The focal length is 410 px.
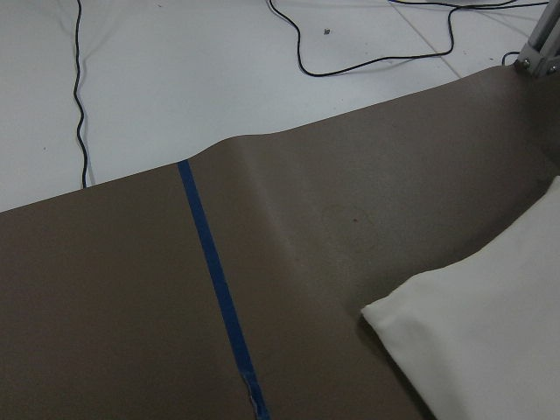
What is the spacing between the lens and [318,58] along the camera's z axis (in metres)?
0.619

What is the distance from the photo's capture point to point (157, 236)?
33.3cm

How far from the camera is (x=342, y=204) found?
0.347 meters

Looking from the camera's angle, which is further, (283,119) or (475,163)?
(283,119)

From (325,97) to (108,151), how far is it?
0.300 metres

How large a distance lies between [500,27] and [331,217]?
53.6 cm

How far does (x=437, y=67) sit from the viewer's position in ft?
1.979

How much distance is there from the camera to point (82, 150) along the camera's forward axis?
0.525 metres

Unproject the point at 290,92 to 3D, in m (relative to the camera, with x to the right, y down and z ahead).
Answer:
(0.014, -0.171, 0.579)

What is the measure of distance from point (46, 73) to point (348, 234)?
21.44 inches

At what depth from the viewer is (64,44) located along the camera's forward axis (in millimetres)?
649

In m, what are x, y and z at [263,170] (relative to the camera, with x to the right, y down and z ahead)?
(-0.015, -0.038, 0.368)

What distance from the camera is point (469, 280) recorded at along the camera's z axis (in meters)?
0.306

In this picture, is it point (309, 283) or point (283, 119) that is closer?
point (309, 283)

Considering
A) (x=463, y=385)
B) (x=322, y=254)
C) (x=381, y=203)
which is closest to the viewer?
(x=463, y=385)

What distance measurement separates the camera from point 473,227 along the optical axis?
1.091ft

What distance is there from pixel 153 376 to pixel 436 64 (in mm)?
567

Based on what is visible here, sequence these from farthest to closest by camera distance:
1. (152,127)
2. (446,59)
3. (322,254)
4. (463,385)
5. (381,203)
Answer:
(446,59)
(152,127)
(381,203)
(322,254)
(463,385)

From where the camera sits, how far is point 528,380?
0.875 ft

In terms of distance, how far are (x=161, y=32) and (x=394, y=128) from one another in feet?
1.495

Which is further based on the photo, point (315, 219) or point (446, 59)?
point (446, 59)

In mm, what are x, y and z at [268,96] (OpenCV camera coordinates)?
(-17, -163, 575)

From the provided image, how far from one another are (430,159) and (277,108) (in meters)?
0.255
